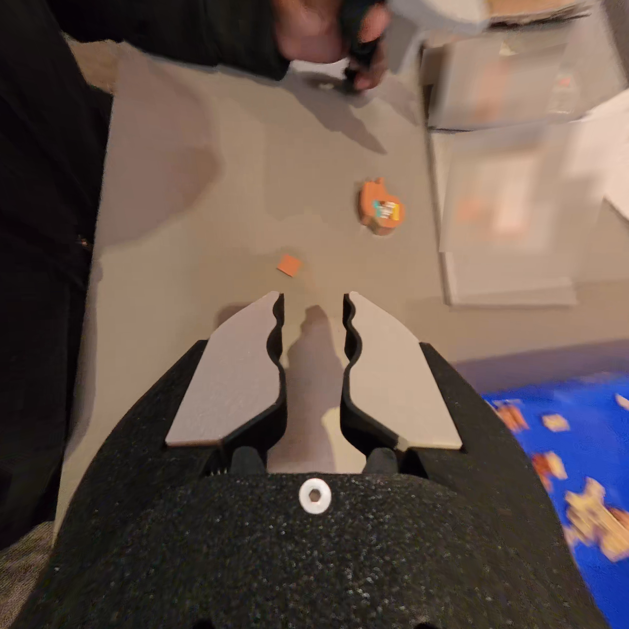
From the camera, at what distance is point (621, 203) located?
0.276 m

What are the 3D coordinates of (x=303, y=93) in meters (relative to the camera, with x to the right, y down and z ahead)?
(-0.011, -0.223, 0.266)

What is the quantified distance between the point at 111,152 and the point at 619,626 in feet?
1.817

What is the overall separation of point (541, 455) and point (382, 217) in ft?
0.775

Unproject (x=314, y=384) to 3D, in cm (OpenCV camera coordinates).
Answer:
(0.0, 5.6, 21.2)

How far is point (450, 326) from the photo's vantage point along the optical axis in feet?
0.768

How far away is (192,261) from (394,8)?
0.693 ft

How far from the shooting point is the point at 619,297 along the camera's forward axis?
25.8 cm

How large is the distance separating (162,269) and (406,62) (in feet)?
0.775

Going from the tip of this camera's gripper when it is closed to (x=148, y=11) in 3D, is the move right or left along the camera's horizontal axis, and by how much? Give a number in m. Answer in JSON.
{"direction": "left", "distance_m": 0.140}

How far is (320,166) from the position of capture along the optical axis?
25.1cm

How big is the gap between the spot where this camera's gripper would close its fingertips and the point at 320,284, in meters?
0.086

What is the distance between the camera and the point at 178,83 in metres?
0.252

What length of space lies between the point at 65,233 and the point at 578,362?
430 mm

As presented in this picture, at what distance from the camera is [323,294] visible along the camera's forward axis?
228mm

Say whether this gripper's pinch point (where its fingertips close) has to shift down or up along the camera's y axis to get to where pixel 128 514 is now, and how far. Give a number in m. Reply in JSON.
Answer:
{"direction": "down", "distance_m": 0.047}

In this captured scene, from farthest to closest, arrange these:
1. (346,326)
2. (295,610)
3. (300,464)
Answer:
(300,464), (346,326), (295,610)

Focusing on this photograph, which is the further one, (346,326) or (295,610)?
(346,326)

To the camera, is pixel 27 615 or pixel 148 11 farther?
pixel 148 11

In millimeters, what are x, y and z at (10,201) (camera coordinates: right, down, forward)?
(-169, -63, 147)

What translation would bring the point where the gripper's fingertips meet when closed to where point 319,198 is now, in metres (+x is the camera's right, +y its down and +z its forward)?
(0.005, -0.098, 0.101)

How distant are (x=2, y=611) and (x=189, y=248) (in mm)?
1335

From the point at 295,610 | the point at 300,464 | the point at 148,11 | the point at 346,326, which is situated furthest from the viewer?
the point at 148,11

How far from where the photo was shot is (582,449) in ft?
0.724

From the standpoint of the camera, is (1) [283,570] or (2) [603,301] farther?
(2) [603,301]

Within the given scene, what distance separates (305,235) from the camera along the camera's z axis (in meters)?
0.236

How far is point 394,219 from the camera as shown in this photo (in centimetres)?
23.1
